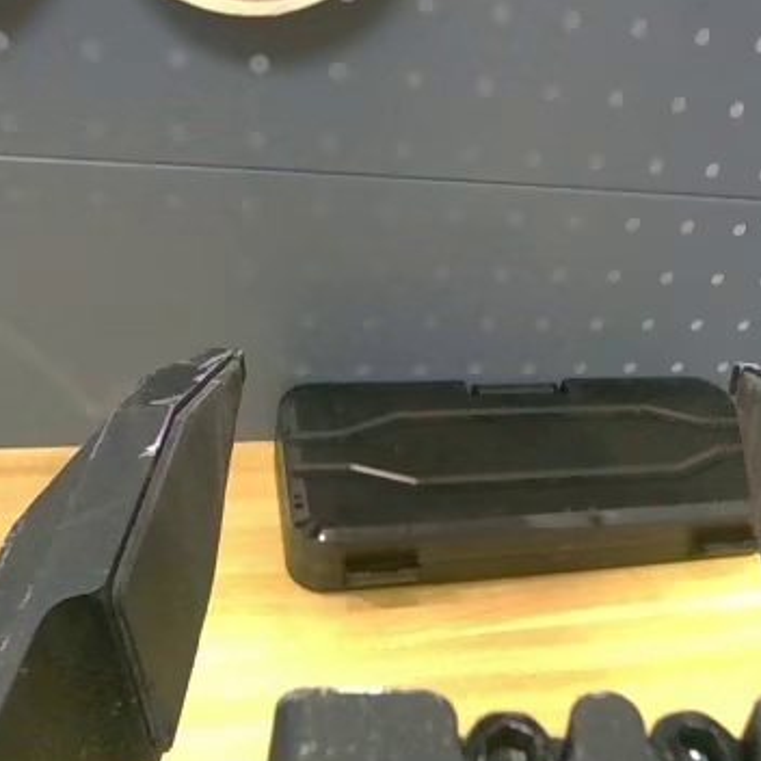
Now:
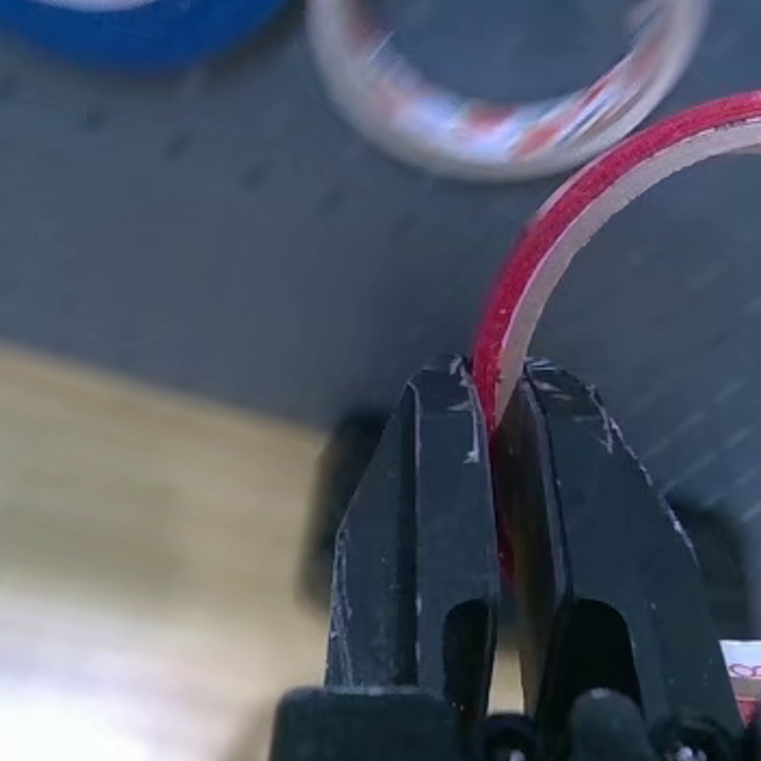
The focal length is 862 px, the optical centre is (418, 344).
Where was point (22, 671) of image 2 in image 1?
hidden
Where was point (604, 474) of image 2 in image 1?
on the gripper
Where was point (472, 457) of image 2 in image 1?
on the gripper
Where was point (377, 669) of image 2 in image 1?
on the gripper
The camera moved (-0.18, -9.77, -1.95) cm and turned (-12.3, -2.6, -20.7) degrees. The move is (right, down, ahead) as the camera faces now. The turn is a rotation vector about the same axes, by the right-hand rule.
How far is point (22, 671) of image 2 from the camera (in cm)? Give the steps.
Match in image 1: hidden, so can't triangulate
Estimated depth ≈ 29.6 cm
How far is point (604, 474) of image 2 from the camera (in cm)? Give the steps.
Match in image 1: it moves with the camera, so can't triangulate
Estimated depth ≈ 10.2 cm
